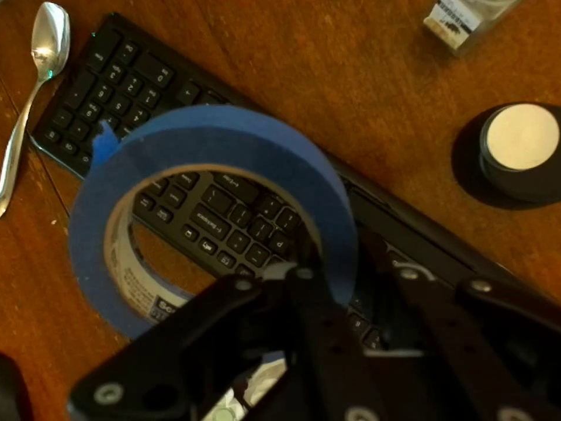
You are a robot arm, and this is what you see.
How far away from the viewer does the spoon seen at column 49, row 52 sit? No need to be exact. The estimated depth of the spoon seen at column 49, row 52 from the camera is 14 inches.
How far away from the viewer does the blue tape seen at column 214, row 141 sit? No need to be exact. The estimated depth of the blue tape seen at column 214, row 141 from the camera is 5 inches.
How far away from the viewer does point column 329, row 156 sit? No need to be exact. The estimated depth of point column 329, row 156 from the camera is 14 inches.
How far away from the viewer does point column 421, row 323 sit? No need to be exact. The estimated depth of point column 421, row 323 from the camera is 4 inches.
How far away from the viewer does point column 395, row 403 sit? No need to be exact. The estimated depth of point column 395, row 403 from the camera is 3 inches.
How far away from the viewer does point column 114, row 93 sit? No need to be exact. The estimated depth of point column 114, row 93 from the camera is 14 inches.
